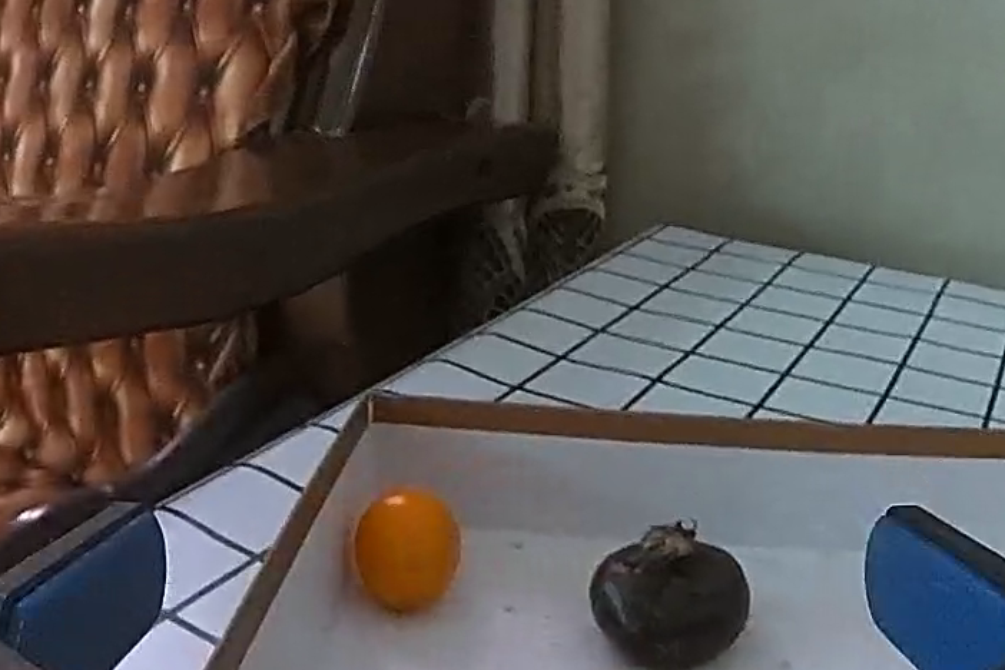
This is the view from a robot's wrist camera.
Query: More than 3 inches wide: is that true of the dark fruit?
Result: No
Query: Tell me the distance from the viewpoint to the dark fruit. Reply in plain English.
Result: The dark fruit sits about 10.5 inches away.
